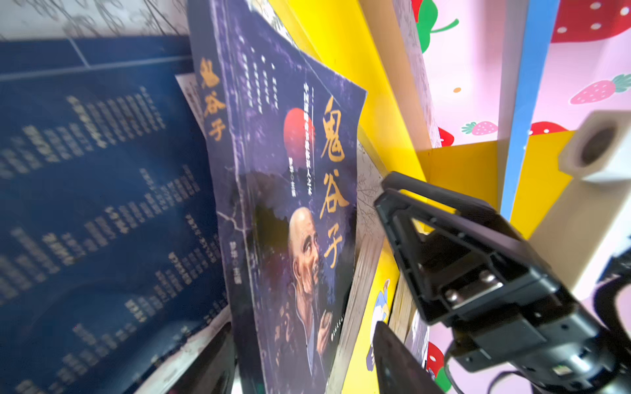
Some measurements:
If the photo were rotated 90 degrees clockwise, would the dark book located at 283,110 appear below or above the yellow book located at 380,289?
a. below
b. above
b.
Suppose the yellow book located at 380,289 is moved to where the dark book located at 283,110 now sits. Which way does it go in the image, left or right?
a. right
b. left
b.
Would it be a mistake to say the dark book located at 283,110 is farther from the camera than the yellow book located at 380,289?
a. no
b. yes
b.
